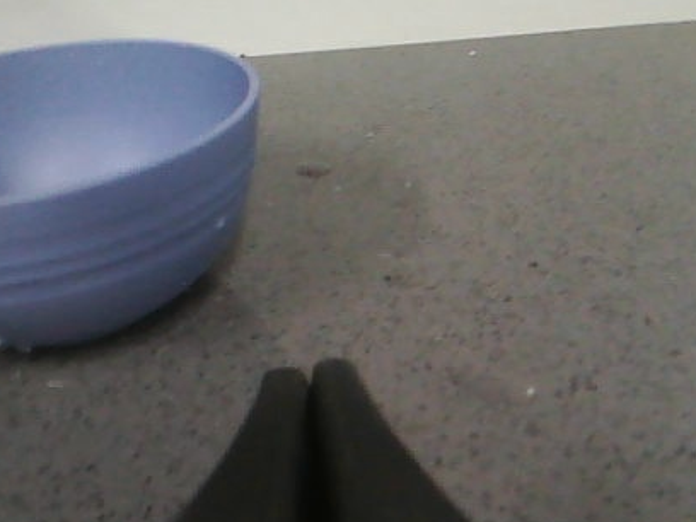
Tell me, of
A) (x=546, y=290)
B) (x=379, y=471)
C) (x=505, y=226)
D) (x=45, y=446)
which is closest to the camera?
(x=379, y=471)

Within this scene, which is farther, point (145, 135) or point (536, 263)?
point (145, 135)

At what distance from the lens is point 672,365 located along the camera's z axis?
0.818 feet

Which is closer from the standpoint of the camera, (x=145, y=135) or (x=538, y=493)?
(x=538, y=493)

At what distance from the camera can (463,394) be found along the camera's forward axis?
0.793 ft

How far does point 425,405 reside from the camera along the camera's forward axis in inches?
9.41

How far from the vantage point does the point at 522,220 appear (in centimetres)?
32.7

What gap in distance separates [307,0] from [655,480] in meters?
0.414

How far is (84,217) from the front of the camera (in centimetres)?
21.2

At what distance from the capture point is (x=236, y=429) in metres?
0.235

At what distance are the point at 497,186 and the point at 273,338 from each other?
0.134 metres

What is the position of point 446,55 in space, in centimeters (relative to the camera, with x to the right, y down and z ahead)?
(6.1, -12.8, 51.4)

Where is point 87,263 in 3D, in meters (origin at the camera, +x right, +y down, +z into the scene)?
(-0.070, 0.001, 0.223)

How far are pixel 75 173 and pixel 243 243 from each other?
7.6cm

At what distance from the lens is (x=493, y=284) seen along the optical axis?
0.952 feet

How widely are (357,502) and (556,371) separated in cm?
17.9

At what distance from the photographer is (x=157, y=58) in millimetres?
321

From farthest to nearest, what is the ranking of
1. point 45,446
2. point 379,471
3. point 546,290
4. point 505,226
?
point 505,226 > point 546,290 > point 45,446 > point 379,471

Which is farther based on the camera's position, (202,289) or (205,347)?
(202,289)

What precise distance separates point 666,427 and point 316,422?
0.159 m

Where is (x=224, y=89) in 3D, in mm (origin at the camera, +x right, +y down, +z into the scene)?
(-45, -62, 298)

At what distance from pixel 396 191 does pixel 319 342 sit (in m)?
0.108

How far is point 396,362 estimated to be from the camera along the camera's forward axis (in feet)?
0.840
